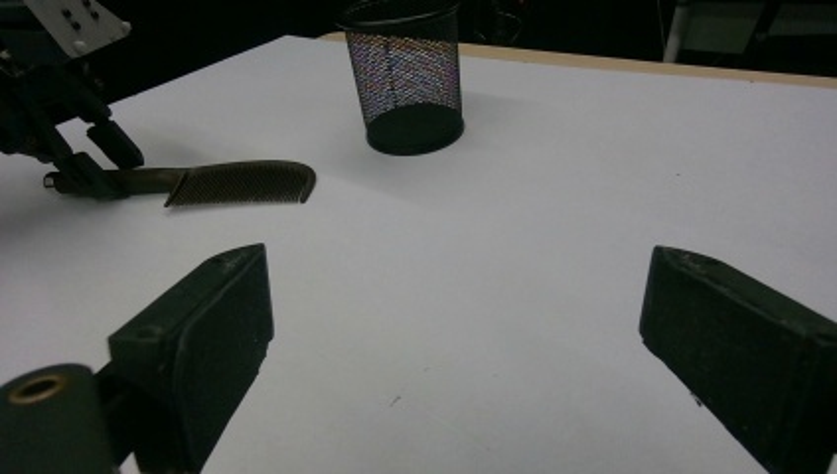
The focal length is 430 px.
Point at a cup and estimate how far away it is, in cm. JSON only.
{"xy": [401, 40], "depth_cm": 27.9}
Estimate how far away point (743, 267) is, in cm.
21.1
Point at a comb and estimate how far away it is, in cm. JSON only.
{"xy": [271, 180], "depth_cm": 32.4}
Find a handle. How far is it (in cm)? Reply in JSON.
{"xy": [154, 180], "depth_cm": 32.9}
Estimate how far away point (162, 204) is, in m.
0.323
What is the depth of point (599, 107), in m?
0.357
